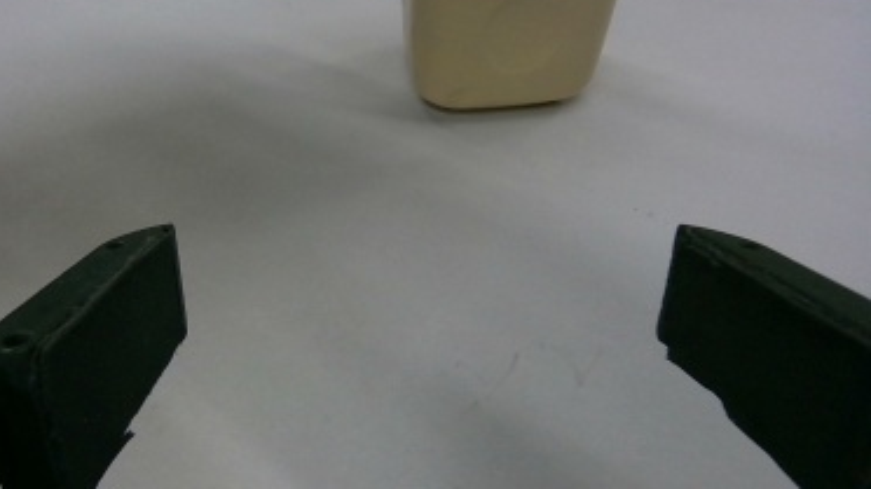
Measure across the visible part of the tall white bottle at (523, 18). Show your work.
Actual size ≈ 8.1 cm
Edge pixels: (406, 18), (609, 18)
Apparent size = 609 − 406 = 203 px
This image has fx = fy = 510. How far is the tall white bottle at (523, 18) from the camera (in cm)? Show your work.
Distance = focal length × actual size / apparent size = 510 × 8.1 / 203 = 20.3 cm
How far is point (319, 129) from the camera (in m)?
0.234
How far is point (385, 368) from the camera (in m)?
0.152
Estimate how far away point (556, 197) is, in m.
0.195
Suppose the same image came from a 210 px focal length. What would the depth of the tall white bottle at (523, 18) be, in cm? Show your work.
Distance = focal length × actual size / apparent size = 210 × 8.1 / 203 = 8.4 cm
